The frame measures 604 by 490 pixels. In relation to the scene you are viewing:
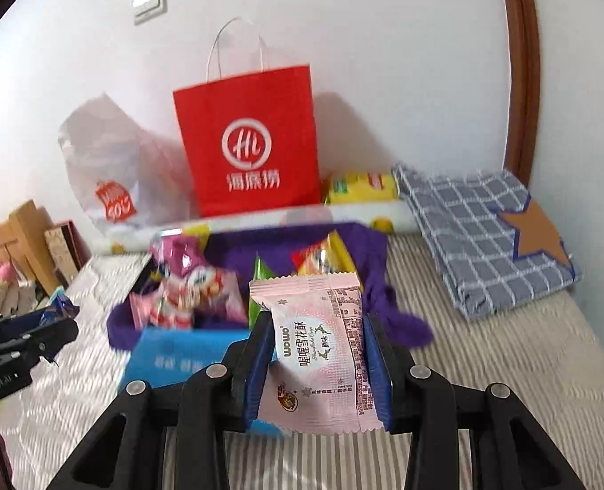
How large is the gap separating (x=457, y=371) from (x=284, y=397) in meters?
0.220

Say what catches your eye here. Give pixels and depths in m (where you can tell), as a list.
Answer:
- towel (384,312)
- folded checked cloth (482,233): 0.353 m
- pink snack packet (322,348): 0.098 m

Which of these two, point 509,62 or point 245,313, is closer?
point 245,313

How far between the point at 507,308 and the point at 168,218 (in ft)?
1.860

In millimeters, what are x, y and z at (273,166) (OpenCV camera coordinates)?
(-47, -128, 432)

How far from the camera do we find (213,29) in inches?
15.59

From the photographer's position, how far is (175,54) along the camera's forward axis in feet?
1.380

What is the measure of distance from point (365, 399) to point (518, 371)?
0.803 ft

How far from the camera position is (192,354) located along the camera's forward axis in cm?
21.1

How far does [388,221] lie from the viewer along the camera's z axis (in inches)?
16.31

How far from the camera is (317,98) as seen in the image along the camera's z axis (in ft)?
1.574

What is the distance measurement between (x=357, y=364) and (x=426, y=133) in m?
0.548

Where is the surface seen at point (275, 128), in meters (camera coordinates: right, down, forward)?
(-0.043, -0.179, 0.394)

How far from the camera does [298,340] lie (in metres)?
0.100

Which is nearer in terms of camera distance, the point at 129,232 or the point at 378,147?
the point at 129,232

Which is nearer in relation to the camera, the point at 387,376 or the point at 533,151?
the point at 387,376

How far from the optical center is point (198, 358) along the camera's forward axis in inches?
8.16

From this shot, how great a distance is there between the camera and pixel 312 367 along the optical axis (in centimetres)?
9.3
